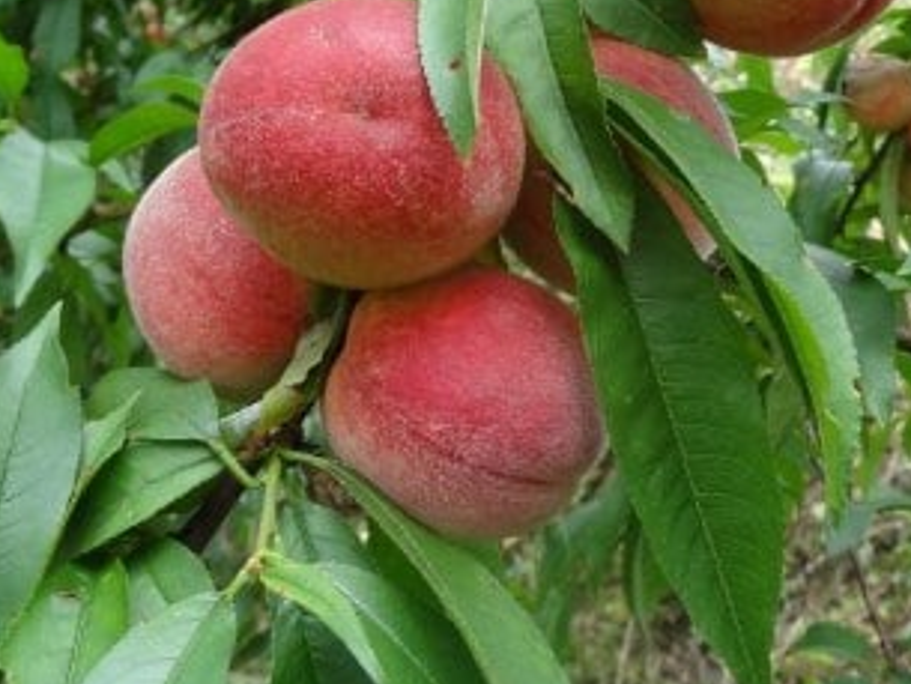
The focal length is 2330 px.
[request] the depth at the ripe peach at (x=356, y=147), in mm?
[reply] ~476 mm
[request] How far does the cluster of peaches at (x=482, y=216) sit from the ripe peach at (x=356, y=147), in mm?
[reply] ~30 mm
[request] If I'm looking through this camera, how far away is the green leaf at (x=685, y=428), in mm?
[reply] ~477 mm
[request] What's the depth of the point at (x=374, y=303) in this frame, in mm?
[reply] ~507 mm
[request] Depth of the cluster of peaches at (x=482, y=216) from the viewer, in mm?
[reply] ~485 mm
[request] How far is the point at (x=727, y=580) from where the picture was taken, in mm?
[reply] ~472 mm
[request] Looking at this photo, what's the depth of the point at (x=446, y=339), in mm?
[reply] ~490 mm
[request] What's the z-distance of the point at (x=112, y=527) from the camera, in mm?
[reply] ~455 mm
